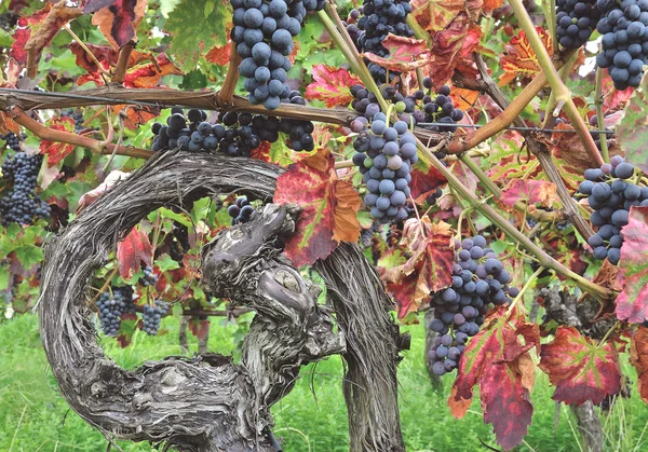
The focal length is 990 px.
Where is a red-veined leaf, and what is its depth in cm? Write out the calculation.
Location: (318, 207)
Edges: (314, 154), (322, 258)
Apparent size = sqrt((322 - 314)^2 + (258 - 154)^2) = 104 px
Physical size: about 11.1 cm
Distance = focal length * physical size / apparent size = 990 * 11.1 / 104 = 105.7 cm
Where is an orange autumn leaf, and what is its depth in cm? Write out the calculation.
Location: (523, 56)
Edges: (499, 84), (545, 30)
Apparent size = sqrt((545 - 499)^2 + (84 - 30)^2) = 71 px
Physical size: about 9.1 cm
Distance = focal length * physical size / apparent size = 990 * 9.1 / 71 = 126.9 cm
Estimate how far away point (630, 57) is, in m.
0.958
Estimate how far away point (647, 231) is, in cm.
96.8
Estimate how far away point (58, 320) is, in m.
1.074
